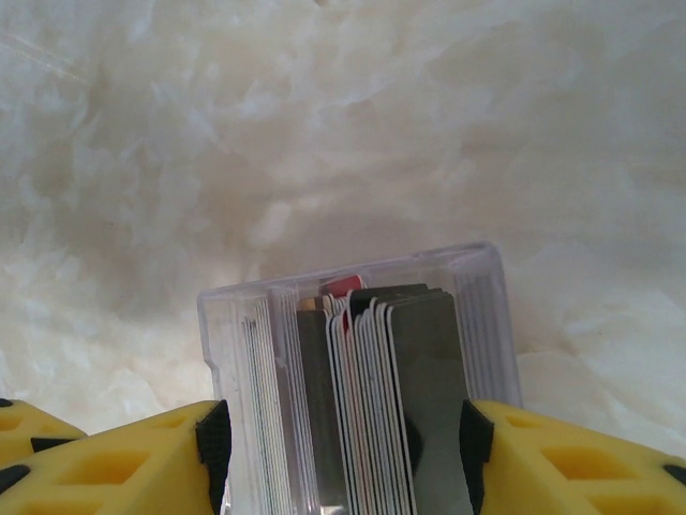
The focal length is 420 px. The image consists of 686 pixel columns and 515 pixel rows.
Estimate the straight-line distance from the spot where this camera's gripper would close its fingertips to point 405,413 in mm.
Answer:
21

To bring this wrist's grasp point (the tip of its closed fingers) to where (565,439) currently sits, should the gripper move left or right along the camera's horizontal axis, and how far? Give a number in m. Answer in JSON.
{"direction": "right", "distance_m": 0.037}

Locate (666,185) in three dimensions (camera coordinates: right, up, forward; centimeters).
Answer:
(10.3, 2.5, 13.3)

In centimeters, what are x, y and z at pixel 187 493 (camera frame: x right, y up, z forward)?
(-2.6, -3.9, 7.0)

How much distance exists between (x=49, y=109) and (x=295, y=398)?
0.793 ft

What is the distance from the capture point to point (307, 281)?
0.592 feet

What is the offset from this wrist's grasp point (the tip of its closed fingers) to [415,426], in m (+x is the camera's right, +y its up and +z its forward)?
(0.018, -0.007, 0.015)

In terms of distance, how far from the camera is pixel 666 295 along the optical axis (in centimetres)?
13.2

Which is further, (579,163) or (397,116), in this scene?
(397,116)

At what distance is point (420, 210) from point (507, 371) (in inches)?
2.61

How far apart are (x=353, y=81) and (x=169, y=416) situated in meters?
0.146

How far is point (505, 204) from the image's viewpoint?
15.1 cm

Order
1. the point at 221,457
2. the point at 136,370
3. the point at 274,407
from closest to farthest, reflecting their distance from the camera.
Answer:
the point at 221,457 → the point at 274,407 → the point at 136,370

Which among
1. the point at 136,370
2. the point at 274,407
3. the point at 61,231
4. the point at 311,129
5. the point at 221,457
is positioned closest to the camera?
the point at 221,457

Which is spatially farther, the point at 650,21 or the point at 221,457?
the point at 650,21

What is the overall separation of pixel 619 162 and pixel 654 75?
0.095 feet

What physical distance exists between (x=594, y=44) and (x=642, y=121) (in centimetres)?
3.1

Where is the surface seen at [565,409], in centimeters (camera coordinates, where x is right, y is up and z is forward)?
(7.5, -5.0, 14.2)

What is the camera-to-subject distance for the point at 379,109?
170 mm

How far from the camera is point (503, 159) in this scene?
152 millimetres

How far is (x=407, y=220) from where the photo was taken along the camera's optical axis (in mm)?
164

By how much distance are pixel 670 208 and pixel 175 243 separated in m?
0.202

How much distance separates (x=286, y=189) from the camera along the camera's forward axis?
18.5 cm

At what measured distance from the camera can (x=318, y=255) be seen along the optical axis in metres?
0.179

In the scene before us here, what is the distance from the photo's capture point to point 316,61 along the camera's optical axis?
0.596 feet

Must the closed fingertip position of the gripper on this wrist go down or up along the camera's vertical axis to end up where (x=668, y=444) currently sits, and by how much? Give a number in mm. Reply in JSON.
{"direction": "down", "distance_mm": 22}

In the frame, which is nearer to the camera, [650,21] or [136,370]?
[650,21]
